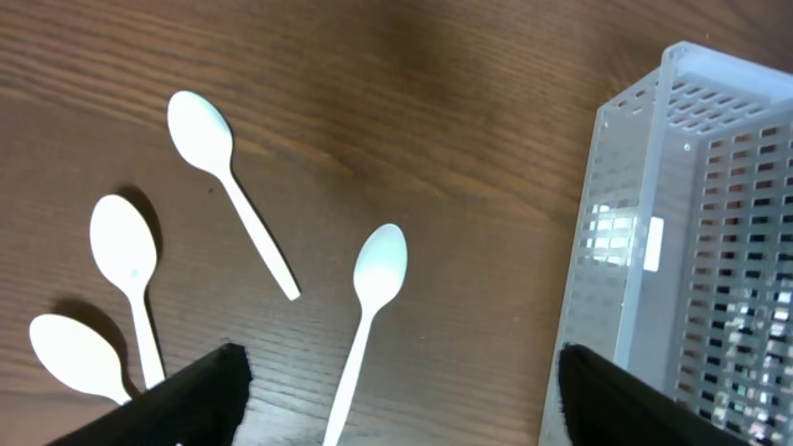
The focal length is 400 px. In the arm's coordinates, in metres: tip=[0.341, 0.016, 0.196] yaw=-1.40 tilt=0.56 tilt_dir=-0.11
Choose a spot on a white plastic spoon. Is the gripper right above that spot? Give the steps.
White plastic spoon: pixel (200, 129)
Going straight down, the gripper lands at: (349, 291)
Error right in the image ≈ -0.108 m
Error up in the image ≈ 0.115 m
Image right, in the arm's axes = (cos(yaw), sin(yaw)) = (cos(-1.40), sin(-1.40)) = (0.170, -0.985)
Image up, in the arm's axes = (-sin(yaw), cos(yaw)) = (0.985, 0.170)
Move = error right × image right + error up × image up = -0.108 × (0.170, -0.985) + 0.115 × (0.985, 0.170) = (0.095, 0.126) m
New position = tip + move = (0.341, 0.016) + (0.095, 0.126) = (0.436, 0.142) m
Length of the move = √(0.095² + 0.126²) = 0.158 m
Lined up (within 0.02 m)? 0.158 ≥ 0.02, so no
